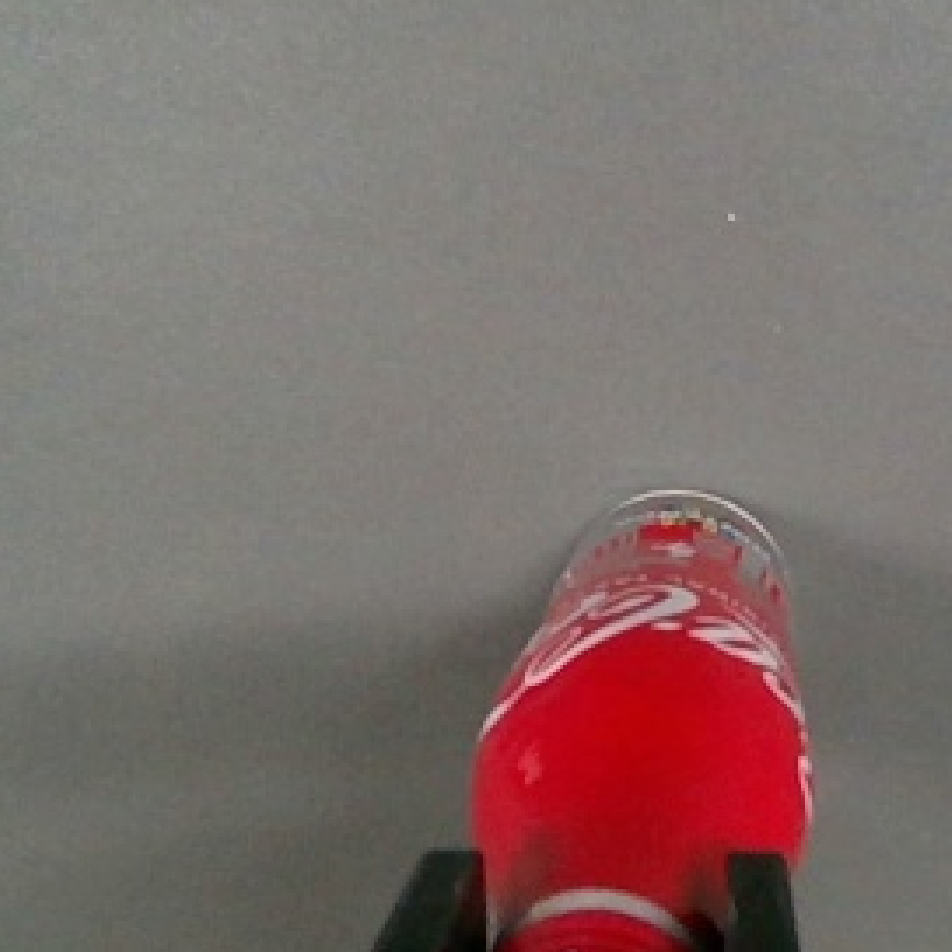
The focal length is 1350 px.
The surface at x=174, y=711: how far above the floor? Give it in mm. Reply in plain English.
Its height is 0 millimeters.
